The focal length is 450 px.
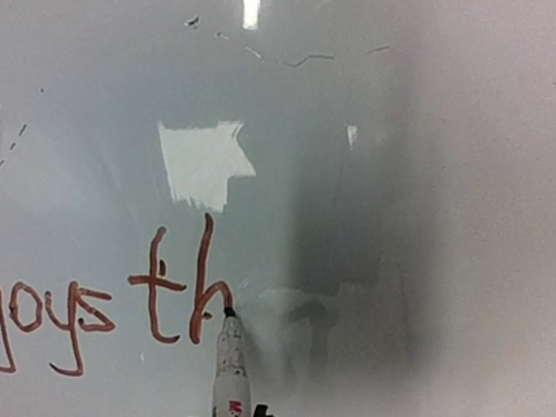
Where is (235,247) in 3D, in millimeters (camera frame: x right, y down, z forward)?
(-13, 12, 139)

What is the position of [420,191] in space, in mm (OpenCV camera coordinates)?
(43, -5, 130)

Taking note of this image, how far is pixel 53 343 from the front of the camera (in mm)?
155

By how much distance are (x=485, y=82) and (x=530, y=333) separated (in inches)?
3.47

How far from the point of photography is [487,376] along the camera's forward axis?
14.6cm

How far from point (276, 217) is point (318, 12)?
62 mm

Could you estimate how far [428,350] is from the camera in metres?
0.14

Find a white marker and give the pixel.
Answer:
[229, 373]

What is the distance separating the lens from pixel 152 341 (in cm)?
15.0

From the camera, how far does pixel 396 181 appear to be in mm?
130

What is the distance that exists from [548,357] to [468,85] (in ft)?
0.34

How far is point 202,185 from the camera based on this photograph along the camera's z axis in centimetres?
13.4

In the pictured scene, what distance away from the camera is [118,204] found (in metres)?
0.14

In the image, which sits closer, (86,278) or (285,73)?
(285,73)

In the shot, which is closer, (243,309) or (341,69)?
(341,69)

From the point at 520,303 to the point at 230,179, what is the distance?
106 mm

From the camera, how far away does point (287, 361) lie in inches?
5.84
